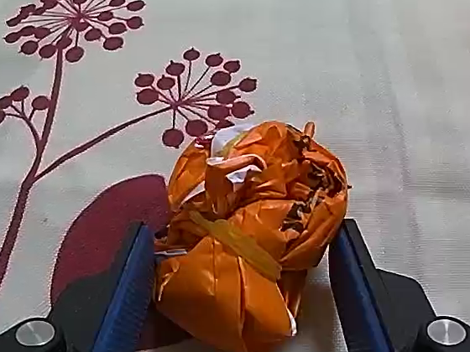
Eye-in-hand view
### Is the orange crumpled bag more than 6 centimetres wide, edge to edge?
no

